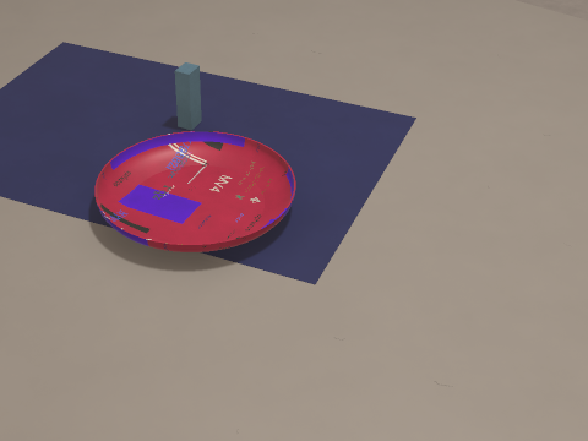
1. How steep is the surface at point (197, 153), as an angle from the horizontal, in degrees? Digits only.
25
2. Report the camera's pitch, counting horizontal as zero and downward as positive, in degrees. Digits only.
37
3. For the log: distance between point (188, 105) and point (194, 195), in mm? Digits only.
125
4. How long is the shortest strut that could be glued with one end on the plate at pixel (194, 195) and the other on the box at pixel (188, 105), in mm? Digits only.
41
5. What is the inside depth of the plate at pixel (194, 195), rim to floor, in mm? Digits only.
22
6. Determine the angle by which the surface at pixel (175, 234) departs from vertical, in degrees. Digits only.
90
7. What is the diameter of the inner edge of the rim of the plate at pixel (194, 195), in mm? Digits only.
182
